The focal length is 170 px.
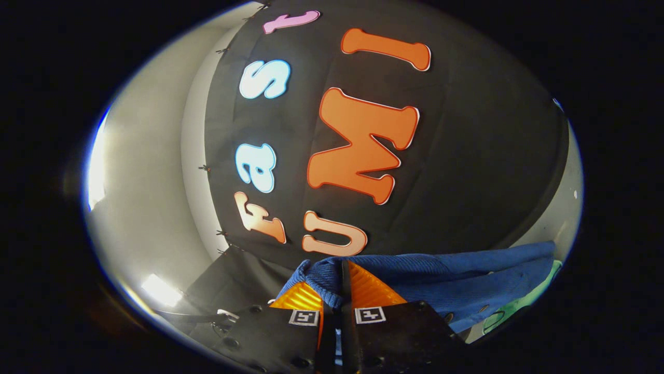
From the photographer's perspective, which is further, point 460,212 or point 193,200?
point 193,200

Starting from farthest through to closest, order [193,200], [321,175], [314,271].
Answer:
[193,200] > [321,175] > [314,271]

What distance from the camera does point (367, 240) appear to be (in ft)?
2.310

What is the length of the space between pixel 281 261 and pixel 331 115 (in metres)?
0.909

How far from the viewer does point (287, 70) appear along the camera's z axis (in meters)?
0.455

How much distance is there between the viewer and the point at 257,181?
697mm

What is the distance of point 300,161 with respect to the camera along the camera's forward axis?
2.003ft

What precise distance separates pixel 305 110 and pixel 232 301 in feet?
3.974

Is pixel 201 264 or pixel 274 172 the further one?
pixel 201 264

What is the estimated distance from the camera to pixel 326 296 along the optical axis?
3.23 inches

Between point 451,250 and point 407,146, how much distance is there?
67.5cm

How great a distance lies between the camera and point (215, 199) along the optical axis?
87.1cm

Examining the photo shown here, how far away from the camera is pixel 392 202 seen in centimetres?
60.6

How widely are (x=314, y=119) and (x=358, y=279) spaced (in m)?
0.565

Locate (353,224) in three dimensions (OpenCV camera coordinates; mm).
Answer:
(87, 159, 682)

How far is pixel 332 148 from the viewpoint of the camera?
56.4 cm

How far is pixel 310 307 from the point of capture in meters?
0.073

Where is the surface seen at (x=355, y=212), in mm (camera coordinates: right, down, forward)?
(89, 98, 656)

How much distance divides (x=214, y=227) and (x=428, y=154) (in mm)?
1475

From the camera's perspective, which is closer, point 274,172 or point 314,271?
point 314,271

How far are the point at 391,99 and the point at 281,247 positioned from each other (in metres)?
0.928

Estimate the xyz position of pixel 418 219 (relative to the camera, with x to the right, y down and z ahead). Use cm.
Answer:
(35.5, 13.3, 61.7)

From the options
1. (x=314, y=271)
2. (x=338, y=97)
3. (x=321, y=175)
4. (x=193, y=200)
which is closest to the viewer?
(x=314, y=271)
